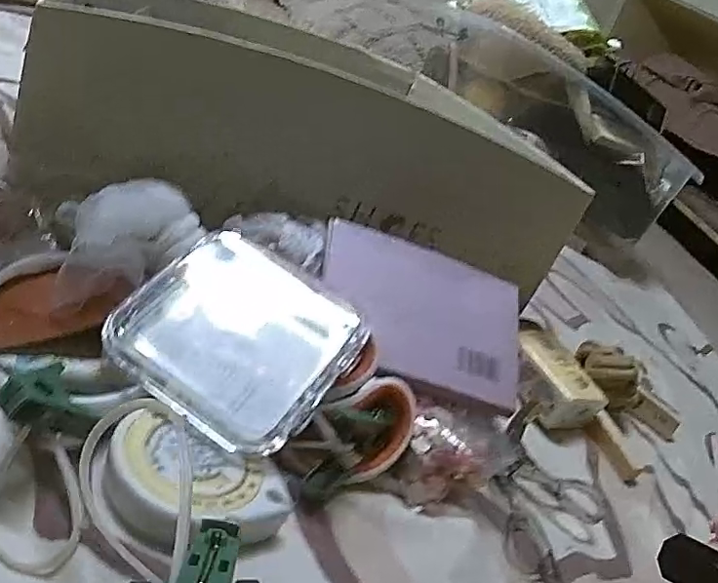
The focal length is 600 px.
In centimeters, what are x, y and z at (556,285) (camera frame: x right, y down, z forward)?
(20.2, -1.6, 59.1)

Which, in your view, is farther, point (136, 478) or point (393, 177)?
point (393, 177)

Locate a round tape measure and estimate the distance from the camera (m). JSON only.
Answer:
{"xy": [235, 491], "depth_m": 0.167}

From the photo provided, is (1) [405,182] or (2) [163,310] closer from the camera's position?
(2) [163,310]

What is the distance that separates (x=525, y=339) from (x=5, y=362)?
0.273 metres

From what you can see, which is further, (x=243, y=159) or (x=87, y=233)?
(x=243, y=159)

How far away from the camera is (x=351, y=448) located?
205mm

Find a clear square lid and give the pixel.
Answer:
(234, 341)

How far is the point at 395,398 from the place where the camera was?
0.228 meters

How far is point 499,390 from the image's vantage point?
25.5cm

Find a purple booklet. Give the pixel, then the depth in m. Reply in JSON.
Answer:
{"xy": [429, 312], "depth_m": 0.260}

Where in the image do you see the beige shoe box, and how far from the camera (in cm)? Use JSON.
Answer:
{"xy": [293, 161], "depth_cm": 27.5}

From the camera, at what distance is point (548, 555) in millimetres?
230

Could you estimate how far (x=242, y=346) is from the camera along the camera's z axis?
0.201m

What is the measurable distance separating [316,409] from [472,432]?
72mm

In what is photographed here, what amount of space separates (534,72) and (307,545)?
25.33 inches

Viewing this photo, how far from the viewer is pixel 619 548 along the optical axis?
0.263 meters

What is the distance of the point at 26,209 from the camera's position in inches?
7.58

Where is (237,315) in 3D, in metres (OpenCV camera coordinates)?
(-0.043, 0.008, 0.209)

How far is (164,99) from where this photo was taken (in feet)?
0.784

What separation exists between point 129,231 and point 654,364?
0.521m

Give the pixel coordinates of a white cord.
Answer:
[39, 502]
